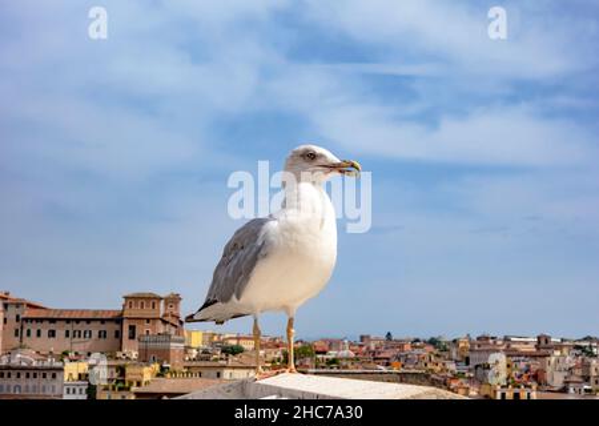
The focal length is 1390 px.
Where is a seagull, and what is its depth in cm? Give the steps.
Location: (281, 249)
Opposite edges: (257, 372), (334, 156)
Span in pixels = √((334 − 257)² + (372 − 156)²) = 229 px
Real span ≈ 39.0 cm
Depth = focal length × real span ÷ span in pixels = 1390 × 39.0 ÷ 229 = 236.7 cm
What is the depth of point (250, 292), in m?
2.411
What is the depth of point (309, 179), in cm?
237.7
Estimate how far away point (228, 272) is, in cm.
248.0
